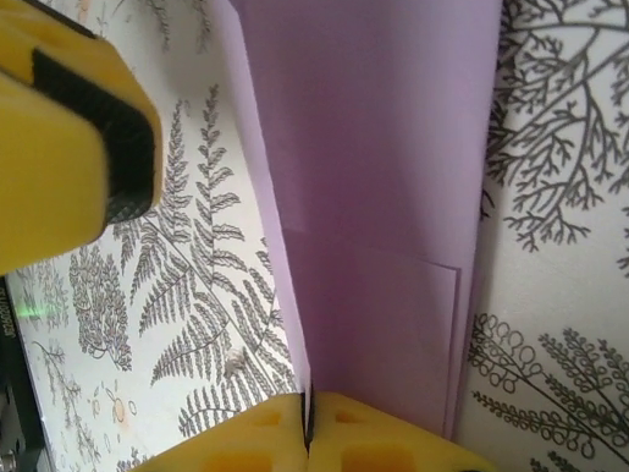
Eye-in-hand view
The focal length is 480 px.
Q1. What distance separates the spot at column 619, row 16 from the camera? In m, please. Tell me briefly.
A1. 0.062m or so.

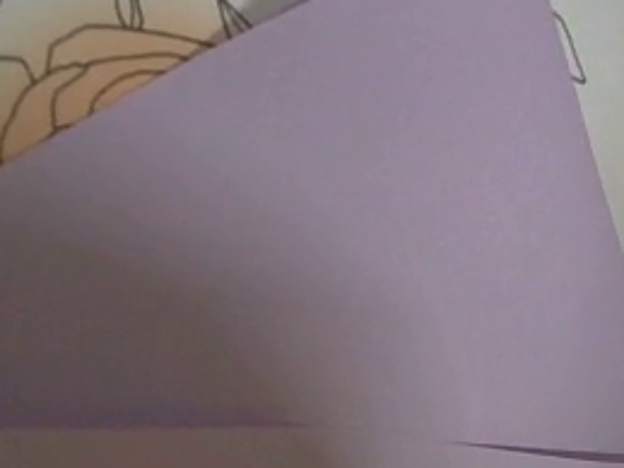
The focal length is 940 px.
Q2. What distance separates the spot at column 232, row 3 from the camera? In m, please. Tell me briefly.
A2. 0.079m or so.

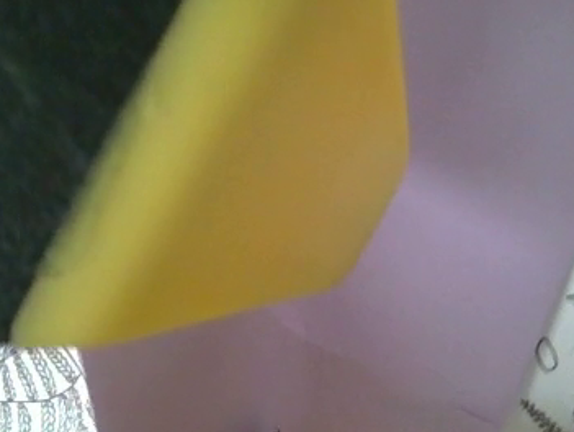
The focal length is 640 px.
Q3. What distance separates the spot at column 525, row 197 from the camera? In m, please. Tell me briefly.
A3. 0.120m or so.

